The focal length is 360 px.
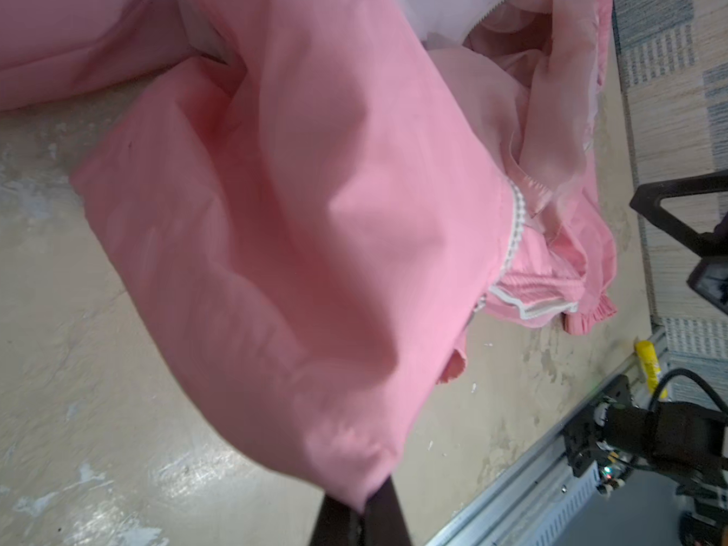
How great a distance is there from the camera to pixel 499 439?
17.39 inches

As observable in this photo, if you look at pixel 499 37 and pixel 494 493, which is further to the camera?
pixel 494 493

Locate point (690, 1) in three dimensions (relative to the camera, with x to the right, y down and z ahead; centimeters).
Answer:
(56.1, -43.5, 60.6)

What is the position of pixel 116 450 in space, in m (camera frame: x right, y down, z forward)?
(-0.154, 0.103, 0.230)

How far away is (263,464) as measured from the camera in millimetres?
83

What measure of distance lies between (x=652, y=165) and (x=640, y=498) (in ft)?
1.855

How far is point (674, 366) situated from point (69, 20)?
101.0 centimetres

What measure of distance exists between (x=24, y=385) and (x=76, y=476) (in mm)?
59

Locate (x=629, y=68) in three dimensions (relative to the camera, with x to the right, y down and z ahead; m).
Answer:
(0.519, -0.374, 0.696)

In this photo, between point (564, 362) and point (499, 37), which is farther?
point (564, 362)

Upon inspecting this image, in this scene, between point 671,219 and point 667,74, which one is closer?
point 671,219

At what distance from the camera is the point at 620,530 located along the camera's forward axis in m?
0.600

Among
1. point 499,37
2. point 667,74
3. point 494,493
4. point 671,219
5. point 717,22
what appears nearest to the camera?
point 671,219

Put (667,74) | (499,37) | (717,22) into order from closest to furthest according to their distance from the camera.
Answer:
(499,37) < (717,22) < (667,74)

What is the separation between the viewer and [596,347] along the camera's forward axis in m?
0.584

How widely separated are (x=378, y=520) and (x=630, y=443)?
0.594 m

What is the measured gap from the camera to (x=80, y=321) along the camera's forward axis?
0.220m

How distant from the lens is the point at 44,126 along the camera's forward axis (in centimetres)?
20.9

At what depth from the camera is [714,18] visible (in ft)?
1.931

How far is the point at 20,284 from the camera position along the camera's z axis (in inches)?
8.04

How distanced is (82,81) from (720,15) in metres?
0.888

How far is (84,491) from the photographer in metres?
0.222

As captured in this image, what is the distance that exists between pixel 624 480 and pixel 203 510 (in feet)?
2.120
